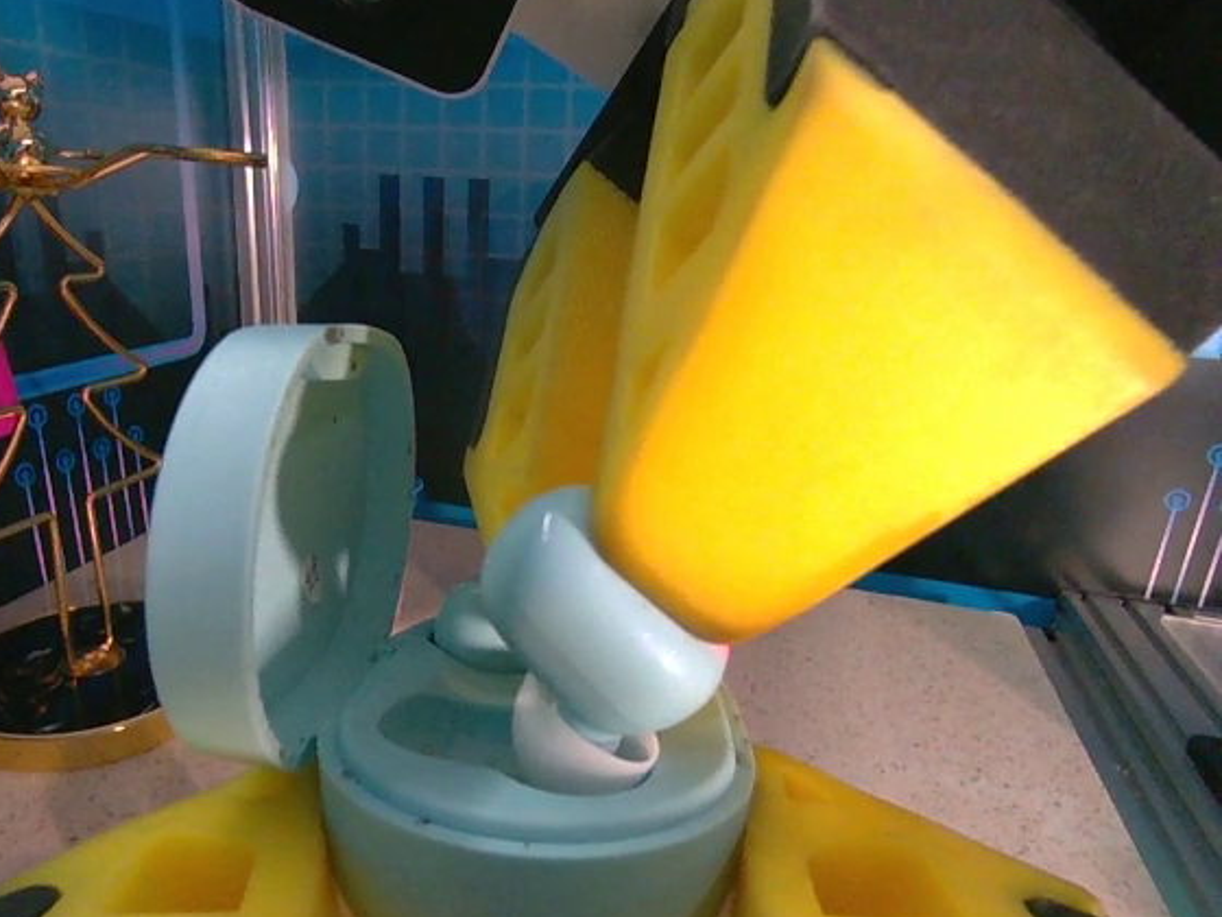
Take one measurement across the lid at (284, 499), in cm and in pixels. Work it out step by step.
Actual span ~ 4.0 cm
Edge pixels: (247, 759), (309, 326)
Apparent span = sqrt((309 - 247)**2 + (759 - 326)**2) = 437 px
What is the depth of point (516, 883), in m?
0.07
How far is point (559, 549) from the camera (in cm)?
6.2
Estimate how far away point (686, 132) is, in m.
0.07
